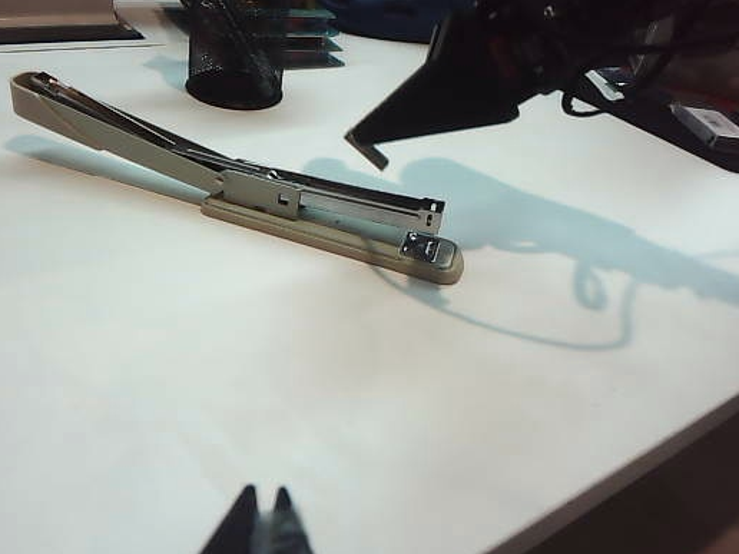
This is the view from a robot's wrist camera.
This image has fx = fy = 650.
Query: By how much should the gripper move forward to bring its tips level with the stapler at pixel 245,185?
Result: Around 29.3 centimetres
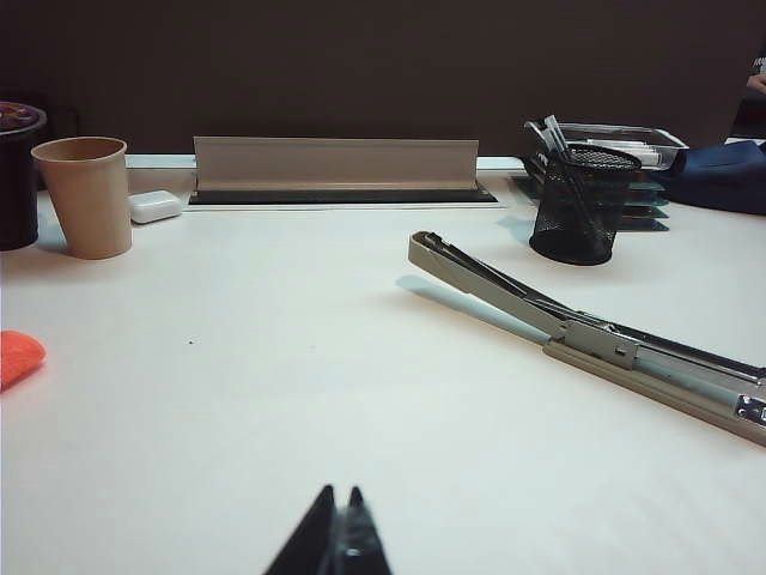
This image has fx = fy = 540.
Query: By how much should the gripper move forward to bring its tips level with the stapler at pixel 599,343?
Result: Around 25.3 centimetres
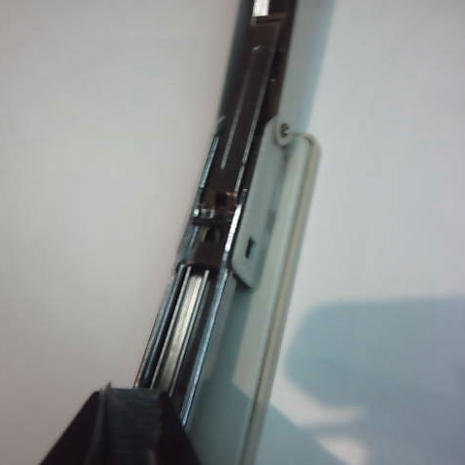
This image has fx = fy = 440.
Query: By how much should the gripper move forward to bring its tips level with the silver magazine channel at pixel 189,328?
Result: Around 2.5 centimetres
